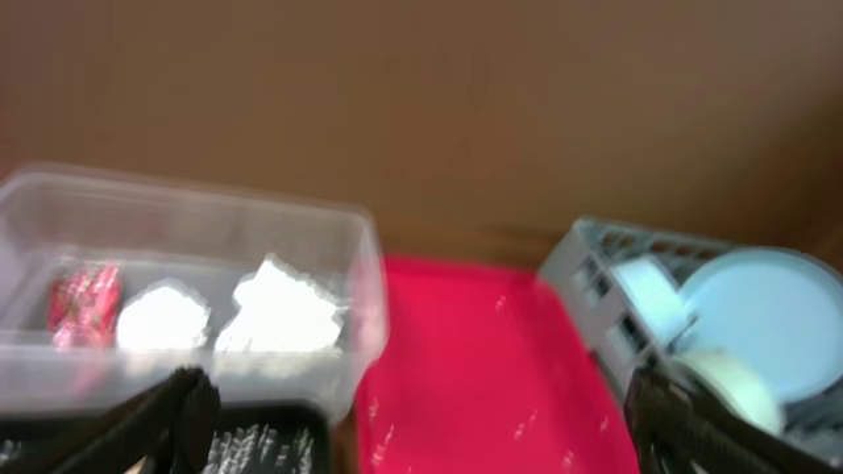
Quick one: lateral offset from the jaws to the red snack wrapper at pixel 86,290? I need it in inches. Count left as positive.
+12.5
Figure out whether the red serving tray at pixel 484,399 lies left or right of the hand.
right
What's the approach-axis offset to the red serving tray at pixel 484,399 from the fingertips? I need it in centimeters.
26.1
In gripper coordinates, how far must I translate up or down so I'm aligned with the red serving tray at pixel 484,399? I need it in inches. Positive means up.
-11.1
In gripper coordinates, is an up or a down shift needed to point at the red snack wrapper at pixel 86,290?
down
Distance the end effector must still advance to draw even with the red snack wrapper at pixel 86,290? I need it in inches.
10.5
